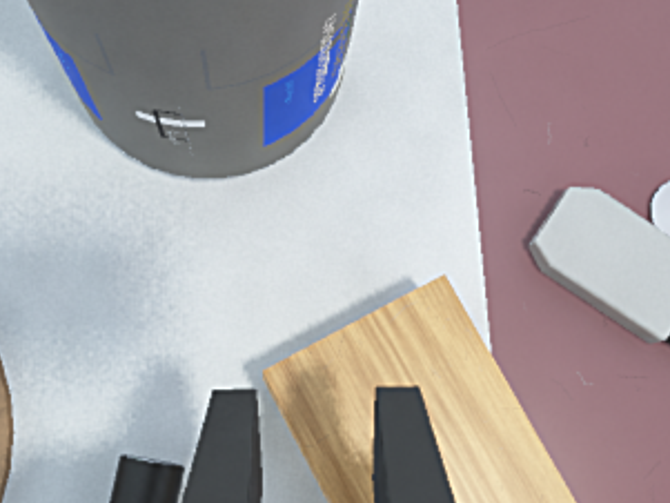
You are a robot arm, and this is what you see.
Query: What's the remaining forward stroke to the block at 484,484? No need to be exact.
Result: About 2 cm, forward only.
Query: from the fingertips, is the plug at 631,270 under 14 cm away
Result: yes
Query: How far the fingers are from the point at 410,199? No need to be exact.
Result: The point at 410,199 is 9 cm away.
